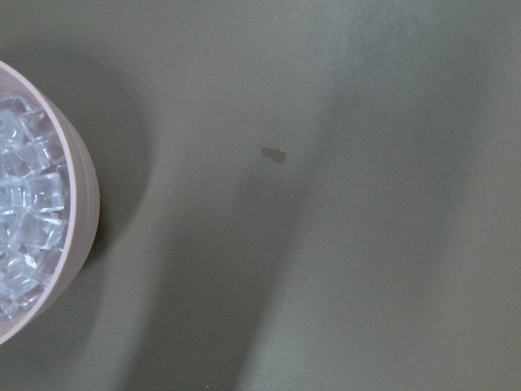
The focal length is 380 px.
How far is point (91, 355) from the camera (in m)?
0.319
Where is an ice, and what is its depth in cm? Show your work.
Location: (45, 187)
Endpoints: (43, 175), (49, 211)
Apparent span = sqrt((49 - 43)^2 + (211 - 175)^2) = 36 px
True span ≈ 2.5 cm
Distance = focal length * true span / apparent span = 380 * 2.5 / 36 = 26.4 cm
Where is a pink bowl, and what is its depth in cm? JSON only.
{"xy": [84, 215], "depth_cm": 24.3}
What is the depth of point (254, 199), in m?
0.314
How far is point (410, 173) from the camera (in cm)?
30.4
